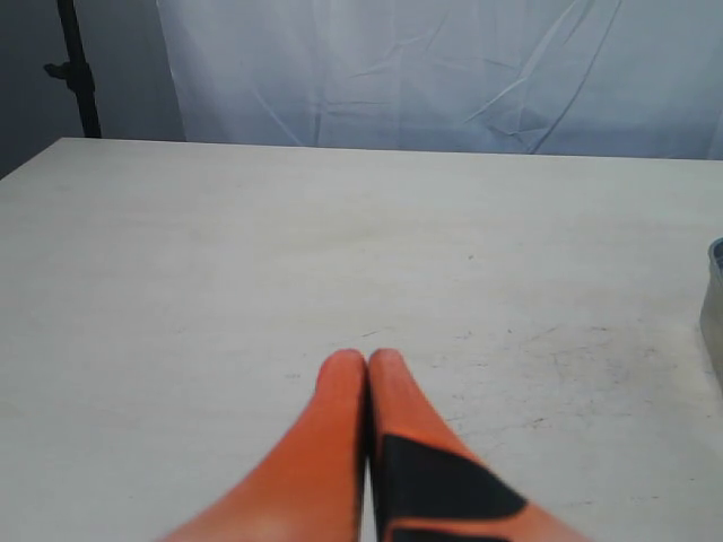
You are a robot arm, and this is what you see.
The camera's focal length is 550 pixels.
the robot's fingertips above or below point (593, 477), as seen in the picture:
Above
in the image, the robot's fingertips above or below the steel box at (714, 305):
Below
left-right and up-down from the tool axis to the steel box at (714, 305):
Right 234 millimeters; down 96 millimeters
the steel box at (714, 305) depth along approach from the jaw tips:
234 millimeters
